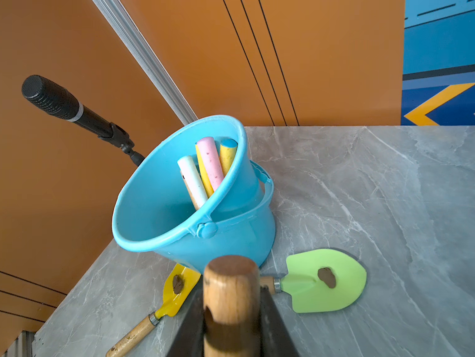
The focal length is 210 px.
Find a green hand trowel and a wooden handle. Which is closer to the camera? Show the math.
Green hand trowel: at (319, 294), depth ≈ 26.7 cm
Wooden handle: at (231, 276), depth ≈ 7.1 cm
Compare the depths: 7.1 < 26.7
Closer to the camera: wooden handle
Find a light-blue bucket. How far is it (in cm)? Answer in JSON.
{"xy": [158, 223], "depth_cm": 33.8}
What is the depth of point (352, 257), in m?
0.277
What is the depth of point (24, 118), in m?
0.484
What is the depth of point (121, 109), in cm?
62.1
